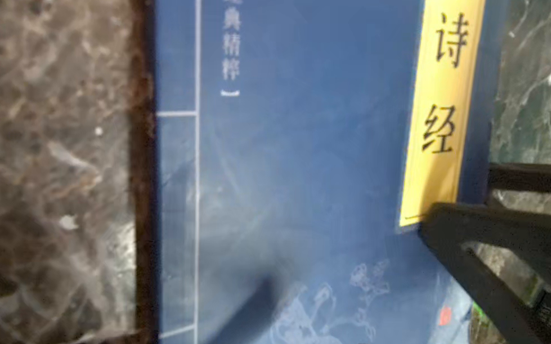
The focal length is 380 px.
- What's the z-distance of pixel <328, 121> from the camera? Round it.
- 11 centimetres
- What's the 3D distance pixel <335, 56> to pixel <119, 285>? Round it.
- 8 centimetres
- Work out whether pixel <119, 285> or pixel <319, 265> is the more distant one.
- Pixel <319, 265>
- Estimate how far pixel <312, 17> lies from pixel <408, 288> in the physical scene. Round it.
- 10 centimetres
- Depth check: is pixel <408, 288> in front of pixel <312, 17> from the camera's point of view? Reply YES or NO.
- NO
- Pixel <186, 226> is how far from the camera? Round it.
- 9 centimetres
- What's the depth of pixel <335, 56> in this frame? Round it.
- 10 centimetres
